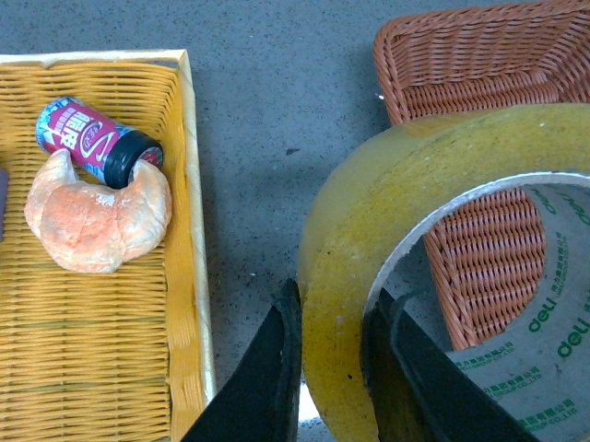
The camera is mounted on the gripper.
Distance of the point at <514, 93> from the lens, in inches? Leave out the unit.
14.0
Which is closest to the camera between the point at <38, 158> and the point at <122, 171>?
point at <122, 171>
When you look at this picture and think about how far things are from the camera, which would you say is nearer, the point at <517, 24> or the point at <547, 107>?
point at <547, 107>
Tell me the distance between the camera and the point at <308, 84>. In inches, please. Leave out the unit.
13.9
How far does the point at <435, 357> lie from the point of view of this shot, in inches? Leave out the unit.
2.8
